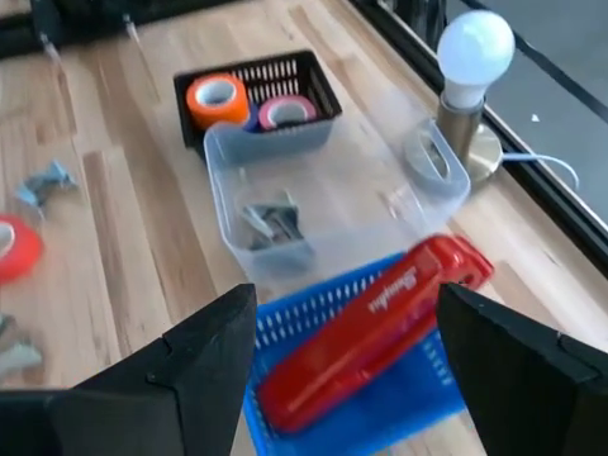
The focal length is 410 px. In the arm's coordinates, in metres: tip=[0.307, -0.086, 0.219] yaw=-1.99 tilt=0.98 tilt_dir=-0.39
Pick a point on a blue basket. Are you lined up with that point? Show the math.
Blue basket: pixel (280, 331)
Spot straight below the gripper: (342, 435)
Gap right in the picture ≈ -0.046 m
Gap up in the picture ≈ 0.069 m
Picture right, in the arm's axes = (cos(yaw), sin(yaw)) = (cos(-1.99), sin(-1.99)) = (-0.407, -0.913)
Picture up, in the arm's axes = (-sin(yaw), cos(yaw)) = (0.913, -0.407)
Move = gap right · picture right + gap up · picture up = -0.046 · (-0.407, -0.913) + 0.069 · (0.913, -0.407) = (0.082, 0.014) m
Target = tip + move = (0.307, -0.086) + (0.082, 0.014) = (0.389, -0.072) m
Length of the move = √(0.082² + 0.014²) = 0.083 m
Lined up (within 0.02 m)? 0.083 ≥ 0.02, so no
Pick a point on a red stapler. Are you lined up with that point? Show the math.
Red stapler: pixel (376, 326)
Spot straight below the gripper: (342, 435)
Gap right in the picture ≈ 0.019 m
Gap up in the picture ≈ 0.043 m
Picture right, in the arm's axes = (cos(yaw), sin(yaw)) = (cos(-1.99), sin(-1.99)) = (-0.407, -0.913)
Picture up, in the arm's axes = (-sin(yaw), cos(yaw)) = (0.913, -0.407)
Move = gap right · picture right + gap up · picture up = 0.019 · (-0.407, -0.913) + 0.043 · (0.913, -0.407) = (0.032, -0.035) m
Target = tip + move = (0.307, -0.086) + (0.032, -0.035) = (0.339, -0.121) m
Length of the move = √(0.032² + (-0.035)²) = 0.047 m
Lined up (within 0.02 m)? 0.047 ≥ 0.02, so no
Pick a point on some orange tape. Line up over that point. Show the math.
Orange tape: pixel (215, 98)
Spot straight below the gripper: (342, 435)
Gap right in the picture ≈ -0.128 m
Gap up in the picture ≈ 0.325 m
Picture right, in the arm's axes = (cos(yaw), sin(yaw)) = (cos(-1.99), sin(-1.99)) = (-0.407, -0.913)
Picture up, in the arm's axes = (-sin(yaw), cos(yaw)) = (0.913, -0.407)
Move = gap right · picture right + gap up · picture up = -0.128 · (-0.407, -0.913) + 0.325 · (0.913, -0.407) = (0.349, -0.015) m
Target = tip + move = (0.307, -0.086) + (0.349, -0.015) = (0.656, -0.101) m
Length of the move = √(0.349² + (-0.015)²) = 0.349 m
Lined up before the move (within 0.02 m)? 0.349 ≥ 0.02, so no
